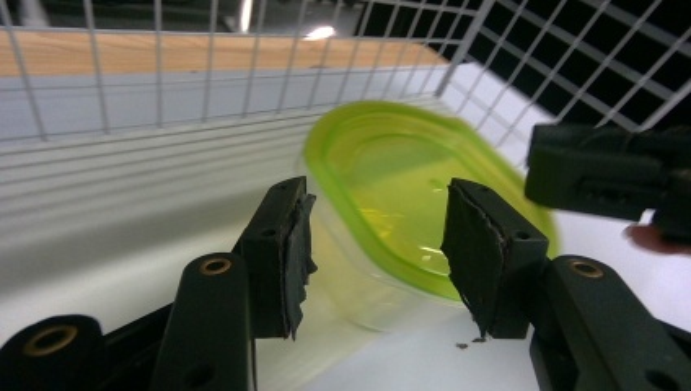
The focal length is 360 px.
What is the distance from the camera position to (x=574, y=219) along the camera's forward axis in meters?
0.307

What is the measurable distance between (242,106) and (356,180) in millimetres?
124

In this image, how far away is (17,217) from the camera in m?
0.139

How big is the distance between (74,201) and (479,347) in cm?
20.7

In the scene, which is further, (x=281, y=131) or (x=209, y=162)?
(x=281, y=131)

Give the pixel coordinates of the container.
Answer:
[408,212]

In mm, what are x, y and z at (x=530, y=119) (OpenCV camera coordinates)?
(226, -93, 431)

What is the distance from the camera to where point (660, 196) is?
0.123m

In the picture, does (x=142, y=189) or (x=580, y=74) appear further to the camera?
(x=580, y=74)

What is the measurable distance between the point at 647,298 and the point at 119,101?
38.4 cm

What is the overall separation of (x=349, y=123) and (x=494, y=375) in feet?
0.477

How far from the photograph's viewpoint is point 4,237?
0.133 meters

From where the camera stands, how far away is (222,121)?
0.719 ft

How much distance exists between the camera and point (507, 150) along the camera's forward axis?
0.352m

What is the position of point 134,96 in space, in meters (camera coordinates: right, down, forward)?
(-0.125, -0.059, 0.209)

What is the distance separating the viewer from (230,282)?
0.066 m

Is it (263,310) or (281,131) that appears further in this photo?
(281,131)

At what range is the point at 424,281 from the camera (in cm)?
10.8
